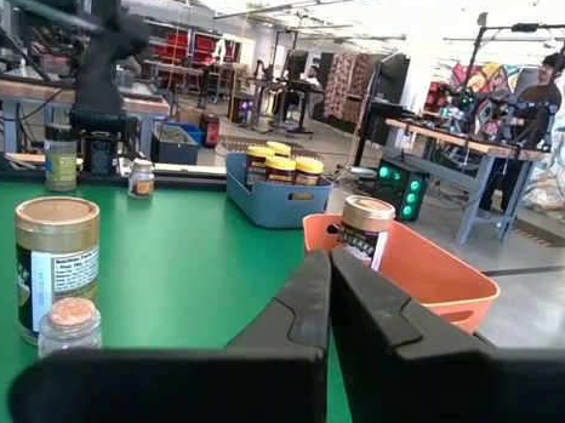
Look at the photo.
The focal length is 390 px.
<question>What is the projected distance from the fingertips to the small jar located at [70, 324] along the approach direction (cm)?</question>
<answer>approximately 12.7cm</answer>
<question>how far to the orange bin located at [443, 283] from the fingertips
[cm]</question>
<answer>approximately 38.8cm</answer>
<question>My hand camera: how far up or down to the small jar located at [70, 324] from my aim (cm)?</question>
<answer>11.6cm down</answer>
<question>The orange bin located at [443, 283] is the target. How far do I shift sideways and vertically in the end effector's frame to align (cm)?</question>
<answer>17.2cm right, 18.6cm down</answer>
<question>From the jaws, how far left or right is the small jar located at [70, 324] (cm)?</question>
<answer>15.7cm left</answer>
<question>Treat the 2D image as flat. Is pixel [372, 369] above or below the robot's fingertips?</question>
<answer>below</answer>
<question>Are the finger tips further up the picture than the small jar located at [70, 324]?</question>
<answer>yes</answer>
